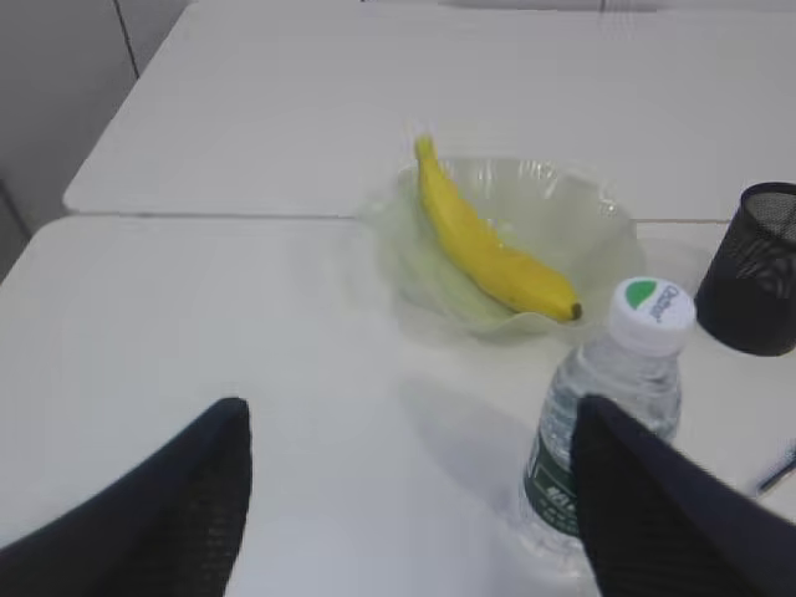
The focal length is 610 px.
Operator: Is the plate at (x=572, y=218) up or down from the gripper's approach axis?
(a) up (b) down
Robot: b
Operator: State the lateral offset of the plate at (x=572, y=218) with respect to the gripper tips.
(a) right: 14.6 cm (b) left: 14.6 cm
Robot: a
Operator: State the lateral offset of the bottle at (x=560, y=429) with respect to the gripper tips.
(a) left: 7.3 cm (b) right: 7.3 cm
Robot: b
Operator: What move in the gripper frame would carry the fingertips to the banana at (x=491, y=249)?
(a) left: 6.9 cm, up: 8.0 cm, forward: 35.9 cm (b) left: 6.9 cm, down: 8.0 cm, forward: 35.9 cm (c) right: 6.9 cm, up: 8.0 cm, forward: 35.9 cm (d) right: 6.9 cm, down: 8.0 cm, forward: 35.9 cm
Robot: d
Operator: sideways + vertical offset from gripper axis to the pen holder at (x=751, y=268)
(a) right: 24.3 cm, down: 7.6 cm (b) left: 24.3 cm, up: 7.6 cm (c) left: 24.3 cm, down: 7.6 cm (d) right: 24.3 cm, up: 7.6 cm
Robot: a
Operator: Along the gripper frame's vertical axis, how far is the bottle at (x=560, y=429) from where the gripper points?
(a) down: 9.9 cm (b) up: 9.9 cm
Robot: a
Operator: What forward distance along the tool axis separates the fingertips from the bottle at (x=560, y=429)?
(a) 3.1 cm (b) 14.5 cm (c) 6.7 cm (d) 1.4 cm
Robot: b
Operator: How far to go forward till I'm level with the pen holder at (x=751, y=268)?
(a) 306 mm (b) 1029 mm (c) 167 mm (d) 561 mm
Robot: a
